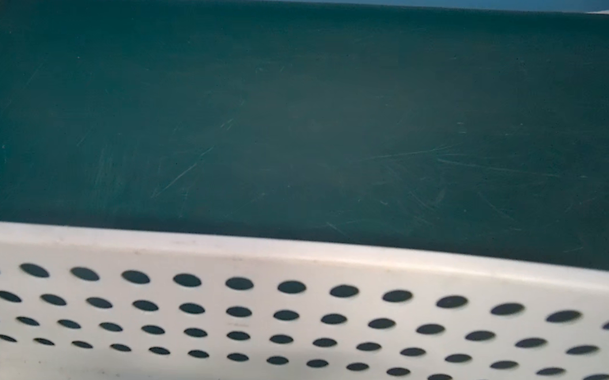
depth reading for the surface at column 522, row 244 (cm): 22.3
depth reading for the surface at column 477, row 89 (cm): 30.2
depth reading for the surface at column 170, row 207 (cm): 20.5
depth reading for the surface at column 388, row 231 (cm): 21.6
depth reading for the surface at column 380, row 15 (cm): 36.2
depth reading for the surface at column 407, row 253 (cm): 11.8
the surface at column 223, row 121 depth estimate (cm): 25.0
